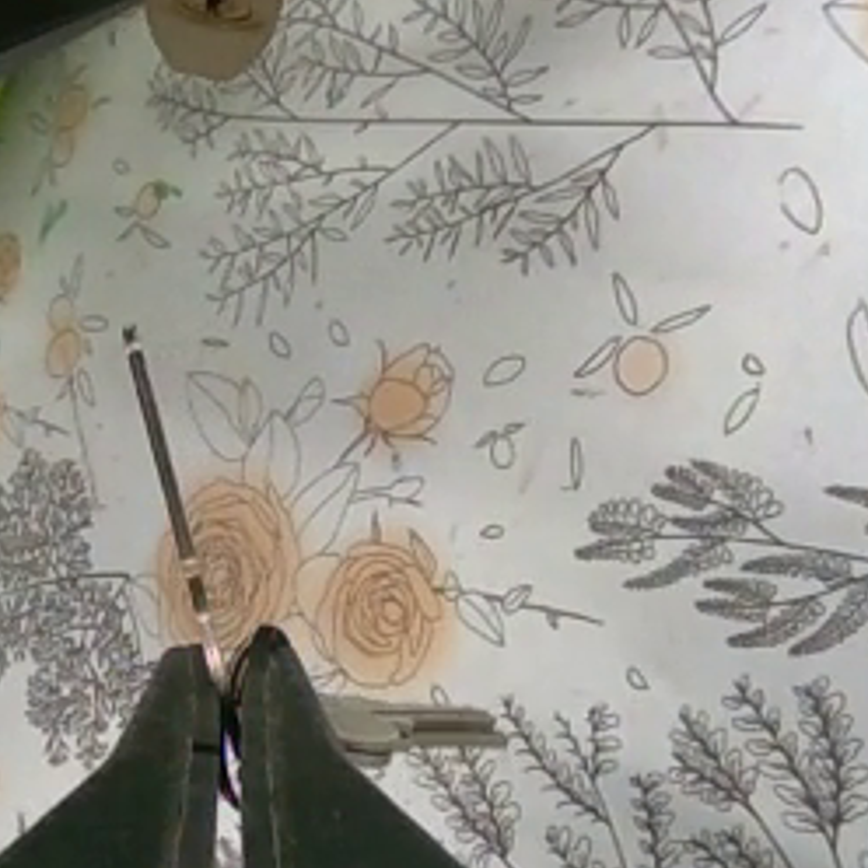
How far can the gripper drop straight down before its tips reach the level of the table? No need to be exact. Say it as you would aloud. Nine centimetres
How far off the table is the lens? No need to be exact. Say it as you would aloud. Nineteen centimetres
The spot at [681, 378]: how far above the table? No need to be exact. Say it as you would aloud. Zero centimetres
